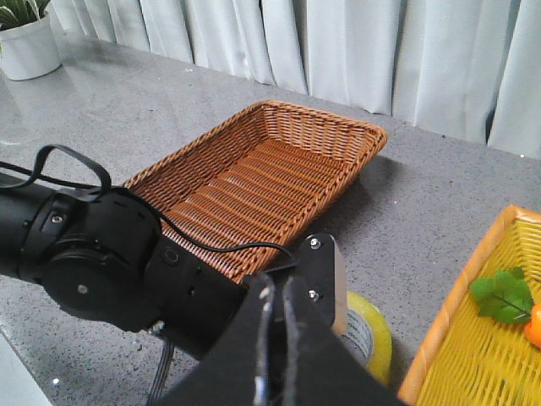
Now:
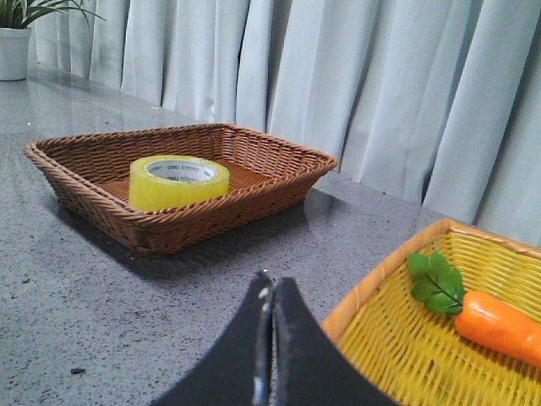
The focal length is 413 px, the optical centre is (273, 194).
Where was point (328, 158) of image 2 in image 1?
[377, 132]
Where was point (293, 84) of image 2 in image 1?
[325, 30]
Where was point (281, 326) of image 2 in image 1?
on the gripper
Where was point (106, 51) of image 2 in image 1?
[124, 13]
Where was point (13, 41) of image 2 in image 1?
[37, 35]
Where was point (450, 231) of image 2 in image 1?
[517, 220]
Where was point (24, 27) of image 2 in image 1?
[41, 15]
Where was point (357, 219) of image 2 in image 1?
[417, 189]
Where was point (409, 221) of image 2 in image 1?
[473, 176]
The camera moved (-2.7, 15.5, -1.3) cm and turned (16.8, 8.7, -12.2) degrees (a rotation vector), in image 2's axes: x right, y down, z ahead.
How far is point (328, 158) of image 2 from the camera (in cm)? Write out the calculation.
Match in image 1: (377, 132)
Lens distortion: small
Without the rotation = (377, 132) rotated by (-16.8, -8.7, 12.2) degrees = (310, 270)
Parallax in y = 270 - 158 = 112 px
Pixels from centre = 270 - 194 = 76 px
Depth = (focal length * move down - pixels from centre * move ahead) / parallax = (413 * 15.5 - 76 * (-1.3)) / 112 = (6401.5 - (-98.8)) / 112 = 6500.3 / 112 = 58.0 cm
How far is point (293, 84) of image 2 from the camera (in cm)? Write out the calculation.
Match in image 1: (325, 30)
Lens distortion: small
Without the rotation = (325, 30) rotated by (-16.8, -8.7, 12.2) degrees = (279, 166)
Parallax in y = 166 - 84 = 82 px
Pixels from centre = 166 - 194 = -28 px
Depth = (focal length * move down - pixels from centre * move ahead) / parallax = (413 * 15.5 - (-28) * (-1.3)) / 82 = (6401.5 - 36.4) / 82 = 6365.1 / 82 = 77.6 cm
